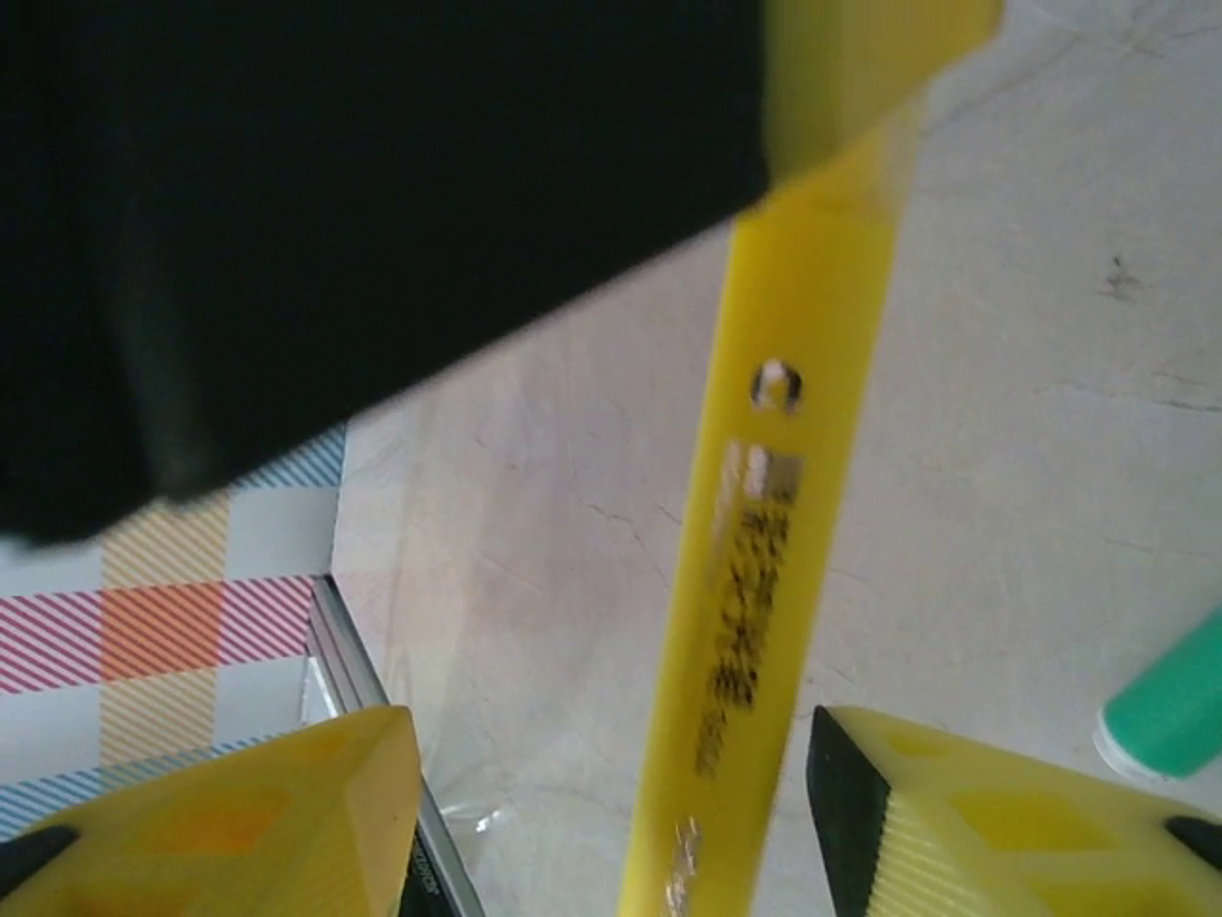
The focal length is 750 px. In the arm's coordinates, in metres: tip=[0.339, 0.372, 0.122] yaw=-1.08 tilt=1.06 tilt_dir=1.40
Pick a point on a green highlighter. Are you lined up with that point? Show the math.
Green highlighter: pixel (1159, 726)
Going straight down, the gripper lands at: (1039, 658)
Offset right in the image ≈ 0.025 m
Offset up in the image ≈ -0.008 m
Image right, in the arm's axes = (cos(yaw), sin(yaw)) = (cos(-1.08), sin(-1.08)) = (0.471, -0.882)
Image up, in the arm's axes = (-sin(yaw), cos(yaw)) = (0.882, 0.471)
Move = offset right × image right + offset up × image up = 0.025 × (0.471, -0.882) + (-0.008) × (0.882, 0.471) = (0.005, -0.026) m
Target = tip + move = (0.339, 0.372) + (0.005, -0.026) = (0.344, 0.346) m
Length of the move = √(0.005² + (-0.026)²) = 0.026 m
Lined up (within 0.02 m)? 0.026 ≥ 0.02, so no
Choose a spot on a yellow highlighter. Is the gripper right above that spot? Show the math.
Yellow highlighter: pixel (812, 249)
Going straight down, the gripper lands at: (1039, 658)
Offset right in the image ≈ 0.038 m (as if seen from straight overhead; perspective puts the point's pixel left of the landing spot)
Offset up in the image ≈ 0.050 m
Image right, in the arm's axes = (cos(yaw), sin(yaw)) = (cos(-1.08), sin(-1.08)) = (0.471, -0.882)
Image up, in the arm's axes = (-sin(yaw), cos(yaw)) = (0.882, 0.471)
Move = offset right × image right + offset up × image up = 0.038 × (0.471, -0.882) + 0.050 × (0.882, 0.471) = (0.062, -0.010) m
Target = tip + move = (0.339, 0.372) + (0.062, -0.010) = (0.401, 0.362) m
Length of the move = √(0.062² + (-0.010)²) = 0.063 m
Lined up (within 0.02 m)? 0.063 ≥ 0.02, so no
